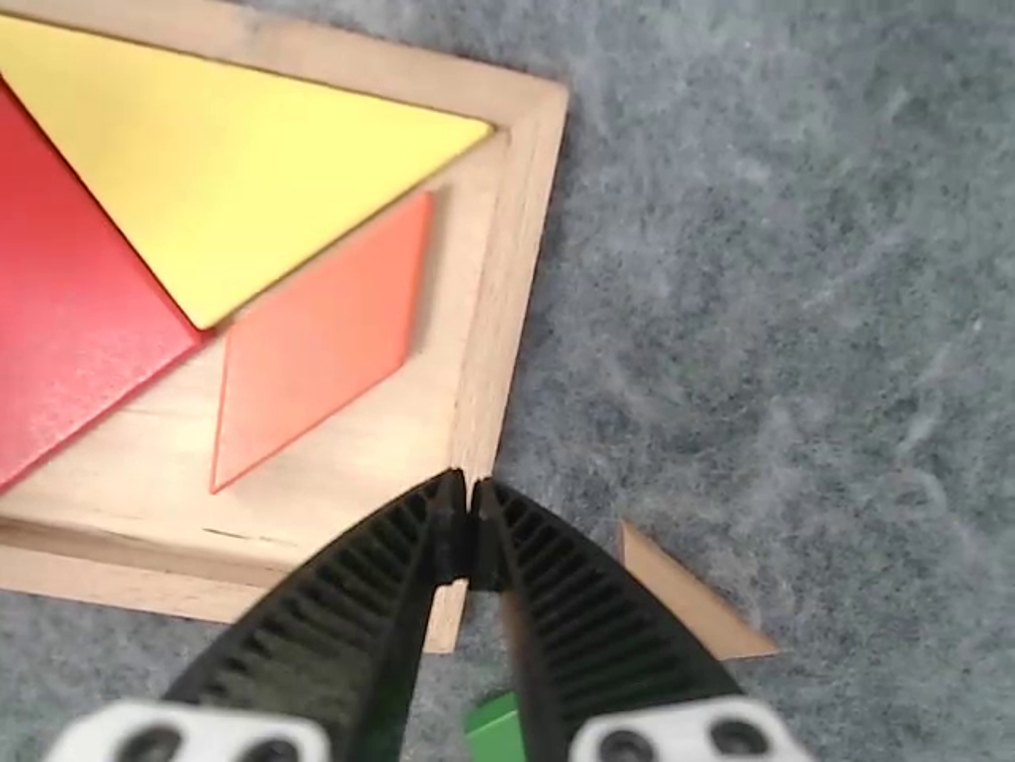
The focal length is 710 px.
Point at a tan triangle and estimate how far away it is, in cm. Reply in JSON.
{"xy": [698, 602], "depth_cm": 16.5}
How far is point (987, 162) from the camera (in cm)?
15.5
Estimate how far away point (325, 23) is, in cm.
14.2
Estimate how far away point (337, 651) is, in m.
0.086
